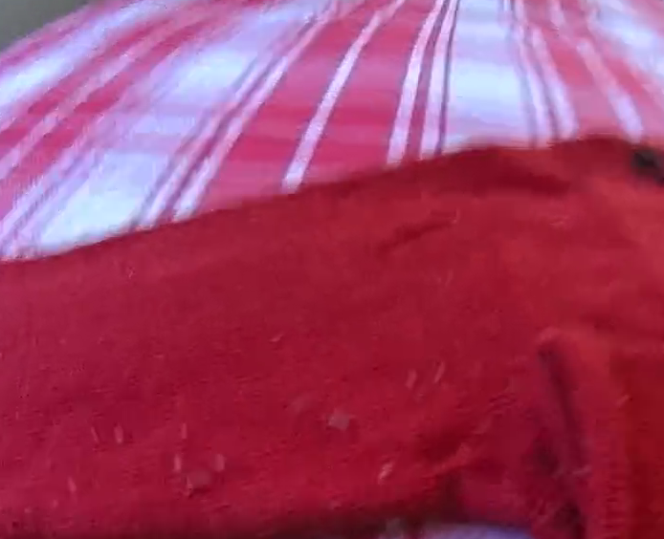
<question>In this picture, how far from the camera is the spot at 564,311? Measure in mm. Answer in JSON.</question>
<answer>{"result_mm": 169}</answer>
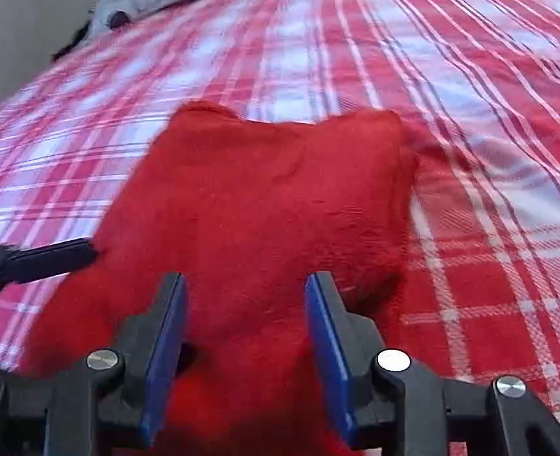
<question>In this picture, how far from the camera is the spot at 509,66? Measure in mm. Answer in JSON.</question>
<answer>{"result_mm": 369}</answer>
